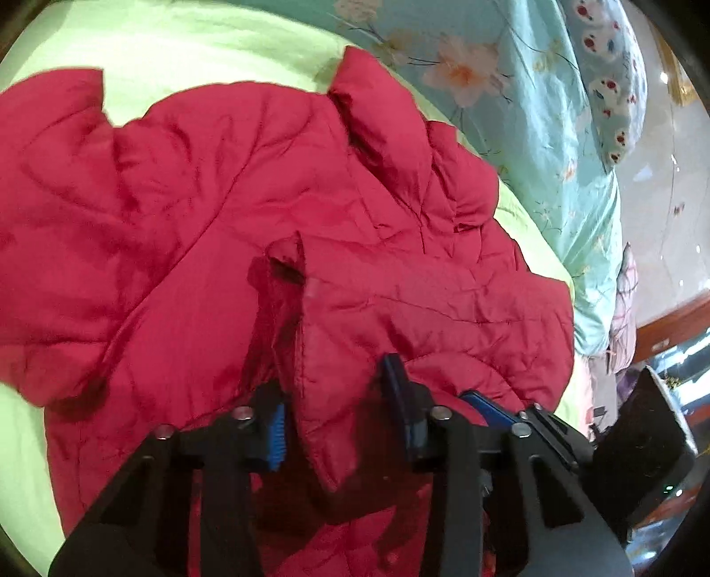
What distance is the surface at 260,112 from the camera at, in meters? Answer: Depth: 0.132 m.
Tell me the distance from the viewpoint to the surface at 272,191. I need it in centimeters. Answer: About 13.3 cm from the camera.
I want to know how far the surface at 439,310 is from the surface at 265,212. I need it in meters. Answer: It's about 0.100 m.
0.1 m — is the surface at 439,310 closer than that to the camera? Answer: Nope.
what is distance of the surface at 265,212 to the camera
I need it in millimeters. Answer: 127 mm or so.
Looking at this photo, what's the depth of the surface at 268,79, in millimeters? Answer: The depth is 182 mm.
